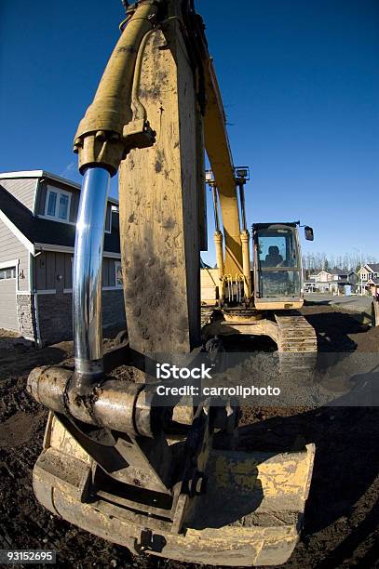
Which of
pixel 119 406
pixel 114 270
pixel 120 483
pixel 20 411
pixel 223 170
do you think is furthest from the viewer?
pixel 114 270

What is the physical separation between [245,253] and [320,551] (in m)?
5.46

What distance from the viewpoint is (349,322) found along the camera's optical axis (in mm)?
14328

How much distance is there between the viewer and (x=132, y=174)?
2.16 metres

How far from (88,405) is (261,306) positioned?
5.55 metres

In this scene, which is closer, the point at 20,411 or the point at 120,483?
the point at 120,483

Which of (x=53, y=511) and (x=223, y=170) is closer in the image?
(x=53, y=511)

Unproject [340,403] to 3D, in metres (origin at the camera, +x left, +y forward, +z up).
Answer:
(-2.28, 4.92, -1.81)

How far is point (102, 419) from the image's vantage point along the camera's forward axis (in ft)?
4.38

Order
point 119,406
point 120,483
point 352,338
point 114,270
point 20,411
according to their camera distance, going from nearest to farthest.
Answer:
point 119,406 → point 120,483 → point 20,411 → point 352,338 → point 114,270

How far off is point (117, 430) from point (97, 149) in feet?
3.94

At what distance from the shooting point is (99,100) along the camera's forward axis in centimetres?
147

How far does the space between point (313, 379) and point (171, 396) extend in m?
4.64

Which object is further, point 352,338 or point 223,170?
point 352,338

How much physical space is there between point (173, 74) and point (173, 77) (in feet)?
0.07

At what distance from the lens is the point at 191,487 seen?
5.71 ft

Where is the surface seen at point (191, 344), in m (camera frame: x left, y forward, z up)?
(-0.01, 2.20, -0.41)

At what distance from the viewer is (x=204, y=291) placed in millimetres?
7227

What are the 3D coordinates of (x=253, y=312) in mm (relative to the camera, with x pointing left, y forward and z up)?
(-1372, 6934, -606)

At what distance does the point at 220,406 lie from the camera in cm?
246

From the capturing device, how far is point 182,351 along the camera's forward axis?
84.6 inches

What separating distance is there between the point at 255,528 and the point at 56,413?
1260 millimetres

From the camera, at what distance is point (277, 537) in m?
1.75
